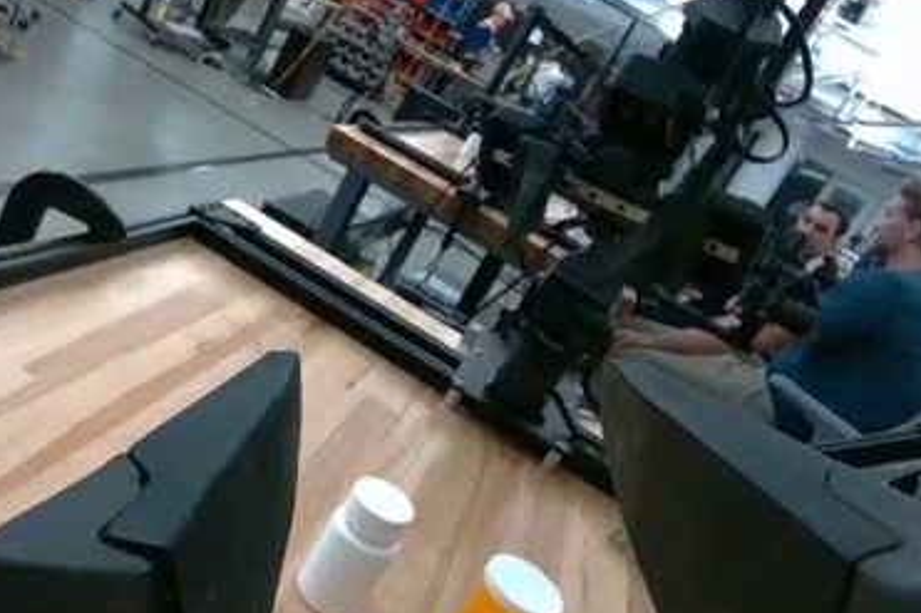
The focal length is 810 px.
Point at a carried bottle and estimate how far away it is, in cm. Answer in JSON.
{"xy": [348, 559], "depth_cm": 42.8}
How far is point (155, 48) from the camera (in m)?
5.381
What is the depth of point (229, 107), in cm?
541.2
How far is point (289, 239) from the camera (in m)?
0.949
